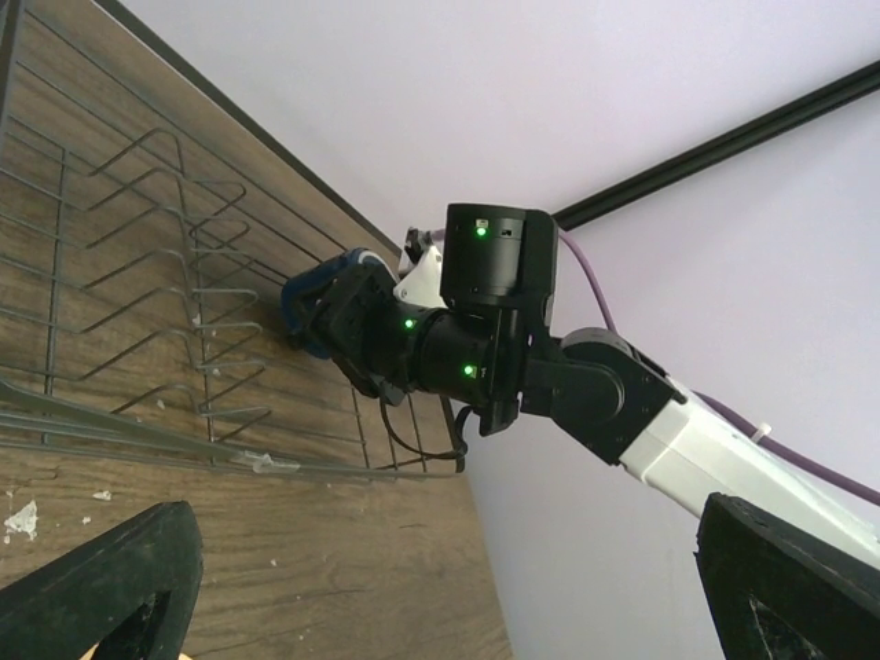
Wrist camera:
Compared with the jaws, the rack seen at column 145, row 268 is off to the left.
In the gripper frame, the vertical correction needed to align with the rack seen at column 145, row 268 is 5.2 cm down.
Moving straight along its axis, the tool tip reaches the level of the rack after 31.3 cm.
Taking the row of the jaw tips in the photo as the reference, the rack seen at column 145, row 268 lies above it.
